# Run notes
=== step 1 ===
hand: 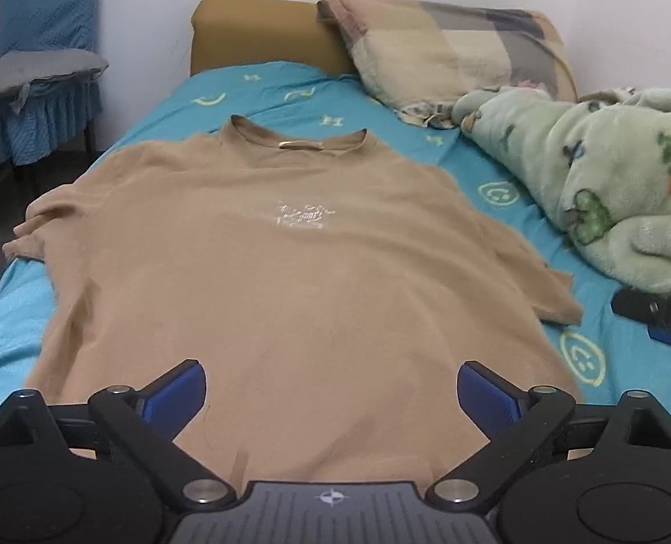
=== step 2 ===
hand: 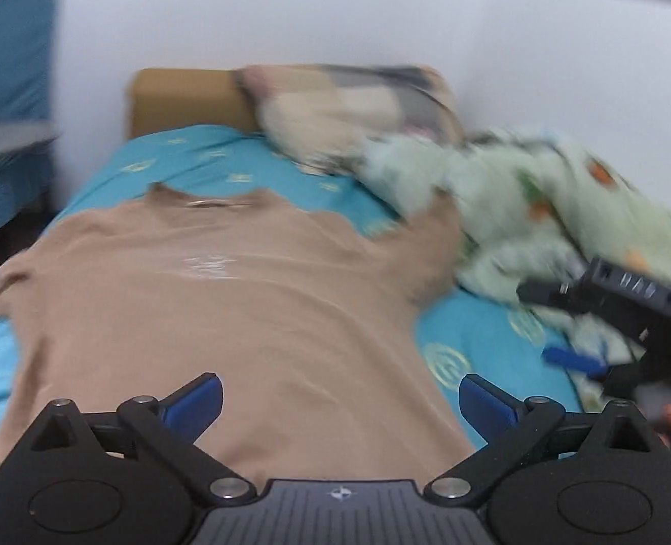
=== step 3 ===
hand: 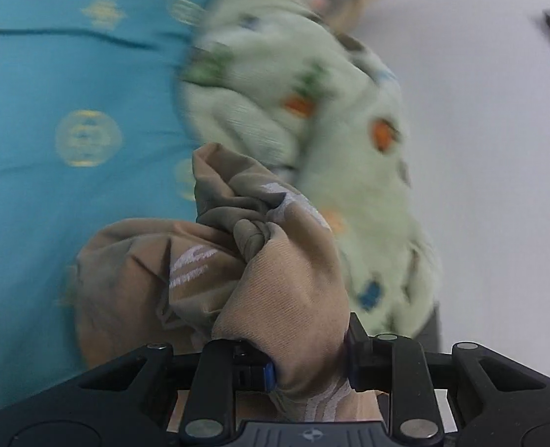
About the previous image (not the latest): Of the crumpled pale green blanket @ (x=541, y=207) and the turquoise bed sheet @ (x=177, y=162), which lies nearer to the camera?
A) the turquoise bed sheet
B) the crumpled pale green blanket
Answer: B) the crumpled pale green blanket
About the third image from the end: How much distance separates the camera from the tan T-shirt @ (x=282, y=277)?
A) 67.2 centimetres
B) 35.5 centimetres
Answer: B) 35.5 centimetres
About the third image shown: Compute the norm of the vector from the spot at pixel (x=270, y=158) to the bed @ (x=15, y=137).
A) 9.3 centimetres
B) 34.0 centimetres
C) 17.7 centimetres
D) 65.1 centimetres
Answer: B) 34.0 centimetres
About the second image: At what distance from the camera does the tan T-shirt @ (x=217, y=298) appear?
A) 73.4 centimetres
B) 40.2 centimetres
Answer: B) 40.2 centimetres
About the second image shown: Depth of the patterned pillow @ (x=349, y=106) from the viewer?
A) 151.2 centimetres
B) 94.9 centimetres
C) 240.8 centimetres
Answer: B) 94.9 centimetres
